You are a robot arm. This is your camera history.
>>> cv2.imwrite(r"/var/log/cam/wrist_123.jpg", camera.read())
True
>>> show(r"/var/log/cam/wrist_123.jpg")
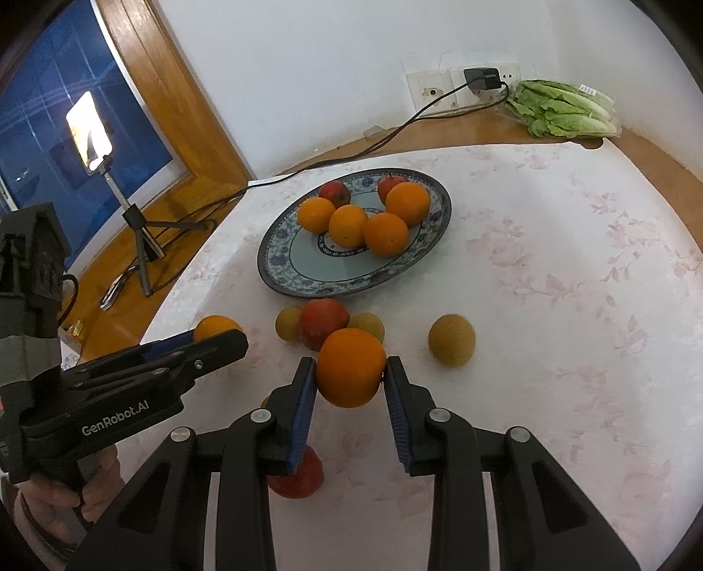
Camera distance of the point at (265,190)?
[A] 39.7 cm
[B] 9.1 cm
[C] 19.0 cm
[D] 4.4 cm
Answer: A
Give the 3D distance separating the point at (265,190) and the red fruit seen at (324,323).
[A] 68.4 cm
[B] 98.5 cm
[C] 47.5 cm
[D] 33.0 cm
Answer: D
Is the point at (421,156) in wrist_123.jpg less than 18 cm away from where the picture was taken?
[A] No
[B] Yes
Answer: A
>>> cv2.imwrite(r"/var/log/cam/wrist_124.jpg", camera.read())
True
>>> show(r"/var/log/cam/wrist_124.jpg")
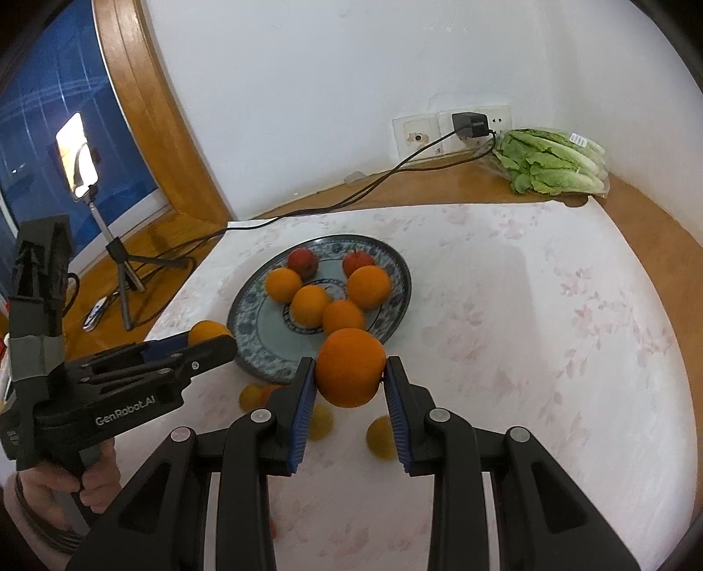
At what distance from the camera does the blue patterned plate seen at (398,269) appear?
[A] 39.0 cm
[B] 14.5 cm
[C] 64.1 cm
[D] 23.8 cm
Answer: D
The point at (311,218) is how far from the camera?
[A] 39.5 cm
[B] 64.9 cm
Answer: A
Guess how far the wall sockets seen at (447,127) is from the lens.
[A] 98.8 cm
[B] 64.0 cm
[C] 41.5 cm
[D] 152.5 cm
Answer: C
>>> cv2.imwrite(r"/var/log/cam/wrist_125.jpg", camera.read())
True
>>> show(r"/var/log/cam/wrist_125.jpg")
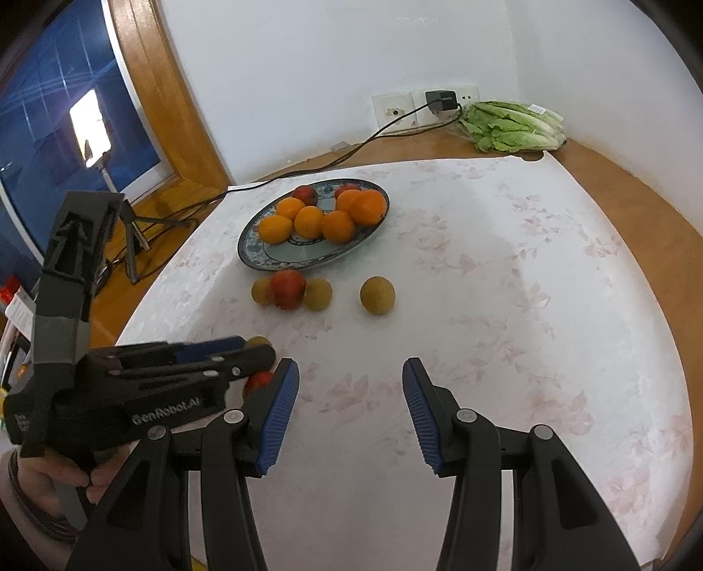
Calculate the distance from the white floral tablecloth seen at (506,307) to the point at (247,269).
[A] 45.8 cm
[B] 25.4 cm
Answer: B
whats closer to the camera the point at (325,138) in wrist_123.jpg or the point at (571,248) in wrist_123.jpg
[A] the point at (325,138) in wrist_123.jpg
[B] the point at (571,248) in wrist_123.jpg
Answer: B
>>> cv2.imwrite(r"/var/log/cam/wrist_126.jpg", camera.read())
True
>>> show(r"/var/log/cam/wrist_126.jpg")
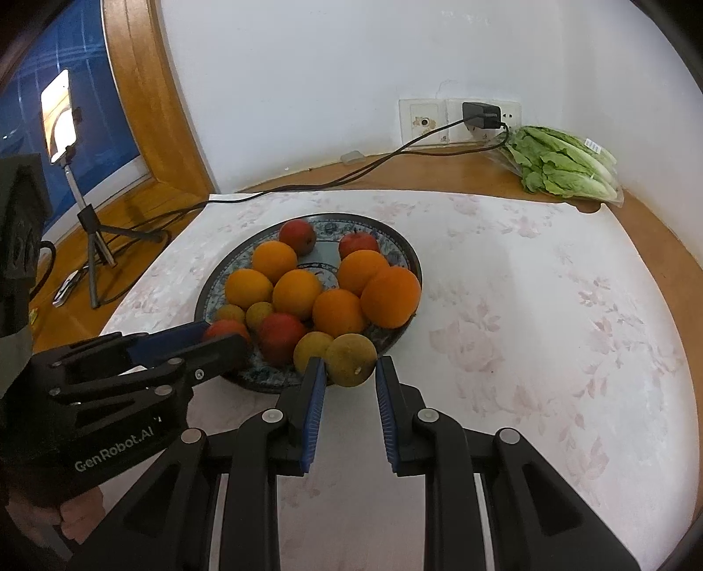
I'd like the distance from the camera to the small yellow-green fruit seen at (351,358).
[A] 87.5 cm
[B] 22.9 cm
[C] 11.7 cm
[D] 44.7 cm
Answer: C
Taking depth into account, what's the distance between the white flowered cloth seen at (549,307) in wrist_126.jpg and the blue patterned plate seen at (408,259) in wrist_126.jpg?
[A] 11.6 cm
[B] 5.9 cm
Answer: A
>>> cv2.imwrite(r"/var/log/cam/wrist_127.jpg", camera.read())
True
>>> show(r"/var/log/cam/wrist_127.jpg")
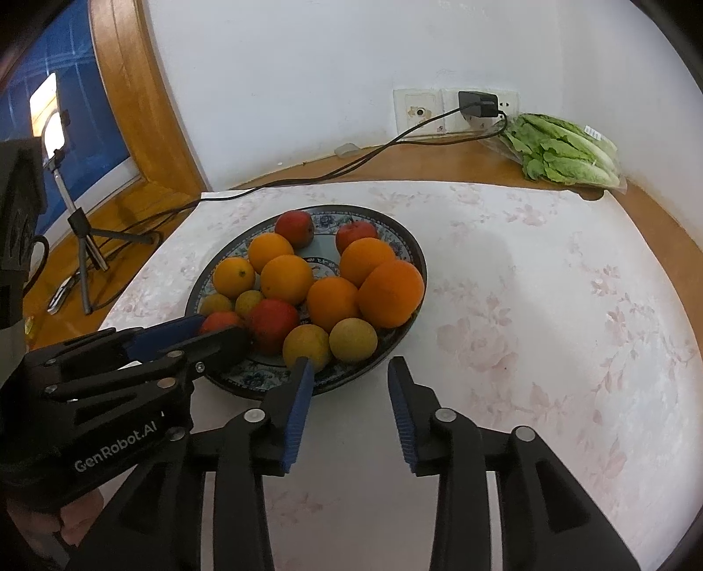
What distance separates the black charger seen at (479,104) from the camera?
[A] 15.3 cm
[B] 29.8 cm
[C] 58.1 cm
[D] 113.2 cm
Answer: B
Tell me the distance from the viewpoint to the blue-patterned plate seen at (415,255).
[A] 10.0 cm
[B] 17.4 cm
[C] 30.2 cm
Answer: B
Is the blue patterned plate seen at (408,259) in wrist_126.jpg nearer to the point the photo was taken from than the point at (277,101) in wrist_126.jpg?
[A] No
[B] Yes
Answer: B
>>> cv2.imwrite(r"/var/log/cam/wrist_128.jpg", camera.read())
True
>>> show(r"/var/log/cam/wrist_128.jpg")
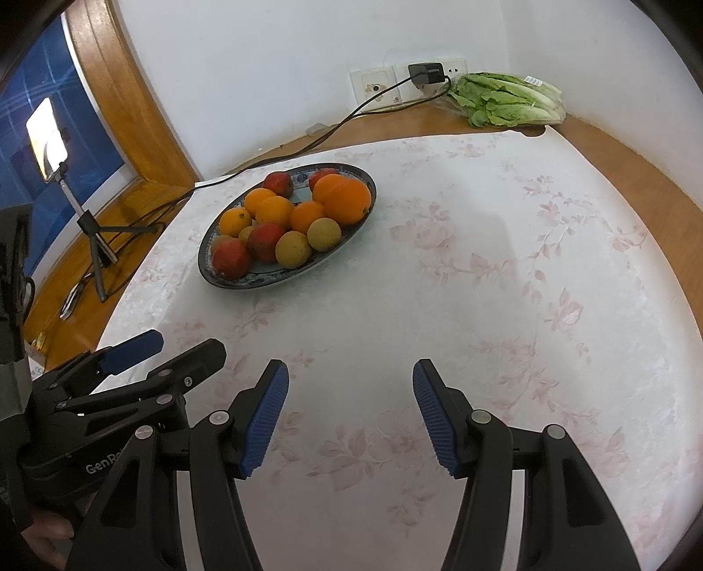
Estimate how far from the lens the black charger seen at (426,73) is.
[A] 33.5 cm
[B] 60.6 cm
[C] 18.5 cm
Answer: A
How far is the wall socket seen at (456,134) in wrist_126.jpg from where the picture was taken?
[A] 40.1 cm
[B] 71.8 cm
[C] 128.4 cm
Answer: A
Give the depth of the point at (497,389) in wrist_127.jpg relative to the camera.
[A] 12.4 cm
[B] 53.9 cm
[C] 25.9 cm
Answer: A
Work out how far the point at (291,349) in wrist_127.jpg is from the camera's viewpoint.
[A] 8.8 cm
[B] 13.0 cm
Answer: B
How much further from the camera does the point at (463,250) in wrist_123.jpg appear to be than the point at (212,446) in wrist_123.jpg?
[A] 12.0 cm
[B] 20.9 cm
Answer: A
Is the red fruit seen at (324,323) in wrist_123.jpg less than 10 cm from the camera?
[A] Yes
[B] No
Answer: B
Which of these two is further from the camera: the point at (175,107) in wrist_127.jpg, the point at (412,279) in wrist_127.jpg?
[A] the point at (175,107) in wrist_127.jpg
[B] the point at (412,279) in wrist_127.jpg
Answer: A
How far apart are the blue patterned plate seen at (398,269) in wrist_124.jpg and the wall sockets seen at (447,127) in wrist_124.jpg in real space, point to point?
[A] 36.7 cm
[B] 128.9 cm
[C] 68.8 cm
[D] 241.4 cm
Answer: A
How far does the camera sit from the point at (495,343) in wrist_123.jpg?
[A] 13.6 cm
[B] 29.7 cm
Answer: A
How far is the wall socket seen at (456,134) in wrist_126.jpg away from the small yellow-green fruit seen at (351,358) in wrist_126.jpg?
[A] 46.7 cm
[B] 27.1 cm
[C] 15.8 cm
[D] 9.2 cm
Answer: A
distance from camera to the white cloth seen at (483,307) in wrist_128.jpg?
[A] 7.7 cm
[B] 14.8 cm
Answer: B
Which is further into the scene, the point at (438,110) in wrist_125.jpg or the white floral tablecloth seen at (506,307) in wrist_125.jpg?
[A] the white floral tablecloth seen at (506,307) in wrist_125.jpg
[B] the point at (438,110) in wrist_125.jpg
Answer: B
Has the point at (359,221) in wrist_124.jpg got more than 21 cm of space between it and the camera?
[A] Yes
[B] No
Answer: A
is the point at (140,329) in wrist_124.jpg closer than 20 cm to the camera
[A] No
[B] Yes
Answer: A
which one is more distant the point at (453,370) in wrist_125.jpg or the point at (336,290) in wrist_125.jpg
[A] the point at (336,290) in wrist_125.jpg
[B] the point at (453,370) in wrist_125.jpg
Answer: A
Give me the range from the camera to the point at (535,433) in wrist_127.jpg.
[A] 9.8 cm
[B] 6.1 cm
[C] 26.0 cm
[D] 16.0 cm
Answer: B
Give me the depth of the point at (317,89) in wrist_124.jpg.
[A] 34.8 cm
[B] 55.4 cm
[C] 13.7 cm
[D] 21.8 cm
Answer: A
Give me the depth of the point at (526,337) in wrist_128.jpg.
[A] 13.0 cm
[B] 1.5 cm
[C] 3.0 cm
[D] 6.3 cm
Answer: A
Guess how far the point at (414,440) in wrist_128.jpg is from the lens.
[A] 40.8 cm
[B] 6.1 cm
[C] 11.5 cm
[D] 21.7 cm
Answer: C
